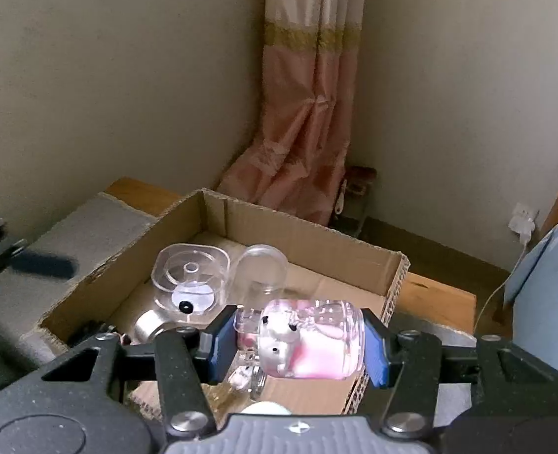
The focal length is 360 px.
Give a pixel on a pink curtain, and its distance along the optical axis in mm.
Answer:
[307, 88], 852 mm

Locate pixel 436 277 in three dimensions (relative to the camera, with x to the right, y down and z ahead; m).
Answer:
(0.550, 0.177, 1.204)

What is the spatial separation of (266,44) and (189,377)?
887 millimetres

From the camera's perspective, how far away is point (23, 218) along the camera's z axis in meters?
0.466

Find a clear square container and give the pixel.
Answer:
(190,278)

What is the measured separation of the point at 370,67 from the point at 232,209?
853mm

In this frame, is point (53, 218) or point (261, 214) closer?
point (261, 214)

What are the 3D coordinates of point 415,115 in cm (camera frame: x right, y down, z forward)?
(42.4, -35.0, 106.2)

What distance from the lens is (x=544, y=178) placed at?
36.92 inches

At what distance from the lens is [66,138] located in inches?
19.59

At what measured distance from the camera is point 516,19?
75.4cm

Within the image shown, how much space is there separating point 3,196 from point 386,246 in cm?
117.7

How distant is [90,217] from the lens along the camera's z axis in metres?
0.480

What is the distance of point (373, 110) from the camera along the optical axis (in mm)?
1119

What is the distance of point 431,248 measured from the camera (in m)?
1.293

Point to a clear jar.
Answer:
(261, 270)

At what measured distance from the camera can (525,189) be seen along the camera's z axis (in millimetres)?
993

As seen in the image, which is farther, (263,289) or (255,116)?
(255,116)

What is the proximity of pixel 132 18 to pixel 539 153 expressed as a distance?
44.34 inches

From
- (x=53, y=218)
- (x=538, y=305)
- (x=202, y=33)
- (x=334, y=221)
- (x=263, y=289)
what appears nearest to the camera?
(x=263, y=289)
